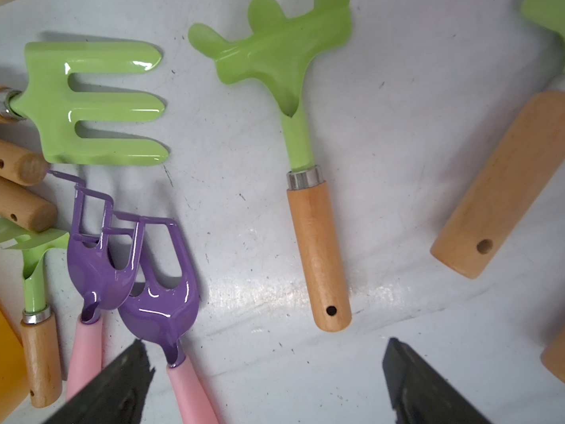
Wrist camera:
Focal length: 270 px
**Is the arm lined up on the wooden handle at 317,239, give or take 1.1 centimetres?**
No.

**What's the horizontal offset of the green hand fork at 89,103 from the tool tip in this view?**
Left: 11.4 centimetres.

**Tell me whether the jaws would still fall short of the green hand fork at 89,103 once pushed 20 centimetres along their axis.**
No.

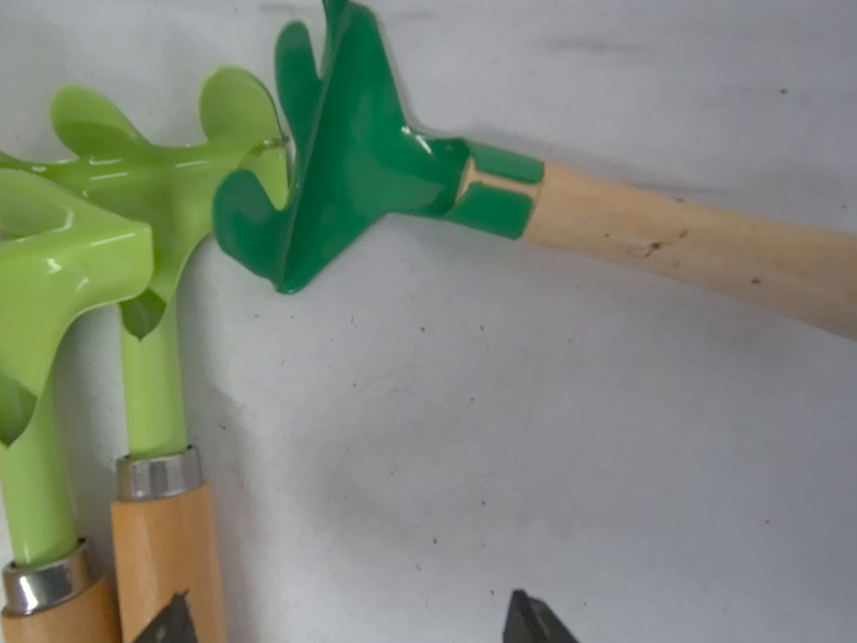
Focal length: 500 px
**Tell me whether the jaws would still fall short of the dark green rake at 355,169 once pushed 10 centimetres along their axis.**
No.

